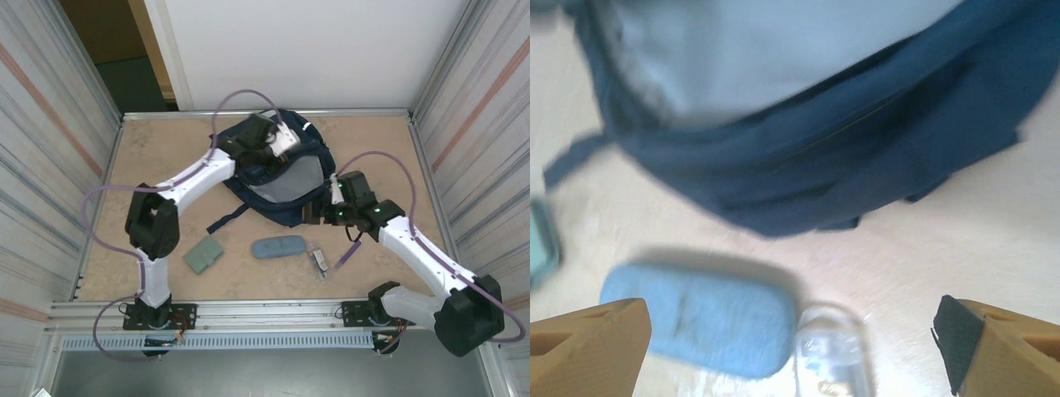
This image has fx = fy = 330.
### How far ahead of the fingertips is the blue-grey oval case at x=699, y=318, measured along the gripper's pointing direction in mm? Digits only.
84

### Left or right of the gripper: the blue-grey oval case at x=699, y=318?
left

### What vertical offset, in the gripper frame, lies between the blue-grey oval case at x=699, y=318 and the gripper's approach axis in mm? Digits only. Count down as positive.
94

